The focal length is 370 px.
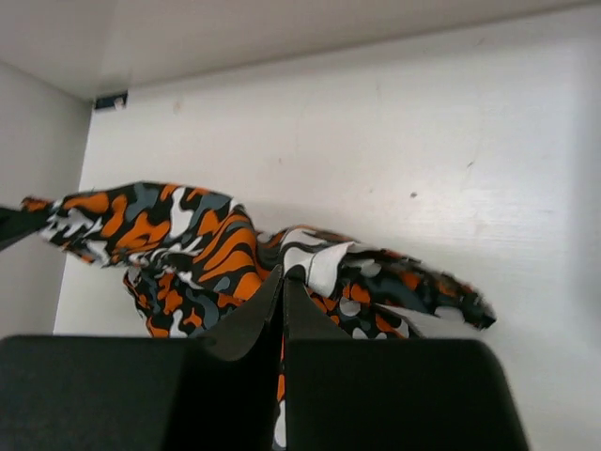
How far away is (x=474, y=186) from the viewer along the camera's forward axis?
0.429 meters

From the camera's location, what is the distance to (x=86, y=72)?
682mm

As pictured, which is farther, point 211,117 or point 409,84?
point 211,117

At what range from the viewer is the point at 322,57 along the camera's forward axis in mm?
539

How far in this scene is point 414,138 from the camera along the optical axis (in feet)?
1.543

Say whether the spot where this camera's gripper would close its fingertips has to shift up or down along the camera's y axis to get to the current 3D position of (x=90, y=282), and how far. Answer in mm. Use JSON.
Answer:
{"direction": "down", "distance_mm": 85}

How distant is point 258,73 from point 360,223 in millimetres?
312

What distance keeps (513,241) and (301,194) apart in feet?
0.909

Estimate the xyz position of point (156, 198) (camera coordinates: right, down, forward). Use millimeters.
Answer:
(-158, -36, 392)

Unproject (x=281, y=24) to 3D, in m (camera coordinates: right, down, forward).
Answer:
(-0.027, -0.272, 0.474)

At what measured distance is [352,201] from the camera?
0.496 m

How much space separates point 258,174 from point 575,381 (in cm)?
47.0

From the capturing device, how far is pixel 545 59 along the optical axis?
0.414m

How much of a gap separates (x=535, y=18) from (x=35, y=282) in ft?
3.270

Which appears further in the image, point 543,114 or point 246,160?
point 246,160

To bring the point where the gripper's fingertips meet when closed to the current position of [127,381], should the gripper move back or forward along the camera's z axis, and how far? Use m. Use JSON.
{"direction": "back", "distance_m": 0.120}

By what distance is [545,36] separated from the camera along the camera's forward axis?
1.366ft

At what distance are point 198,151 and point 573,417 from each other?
628 millimetres

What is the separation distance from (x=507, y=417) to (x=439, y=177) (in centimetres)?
45.6

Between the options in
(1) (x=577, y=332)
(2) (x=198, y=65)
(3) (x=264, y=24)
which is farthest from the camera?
(2) (x=198, y=65)

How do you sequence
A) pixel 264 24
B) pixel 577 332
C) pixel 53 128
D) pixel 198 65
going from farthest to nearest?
pixel 53 128
pixel 198 65
pixel 264 24
pixel 577 332

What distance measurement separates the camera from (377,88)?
504 mm

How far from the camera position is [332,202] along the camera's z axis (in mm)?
509

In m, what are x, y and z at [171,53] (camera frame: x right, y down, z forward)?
(-0.209, -0.287, 0.576)

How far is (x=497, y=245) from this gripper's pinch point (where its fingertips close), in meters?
0.346

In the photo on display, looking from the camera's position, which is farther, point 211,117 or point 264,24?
point 211,117

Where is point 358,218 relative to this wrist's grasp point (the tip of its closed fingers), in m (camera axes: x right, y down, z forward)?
(0.081, -0.035, 0.338)
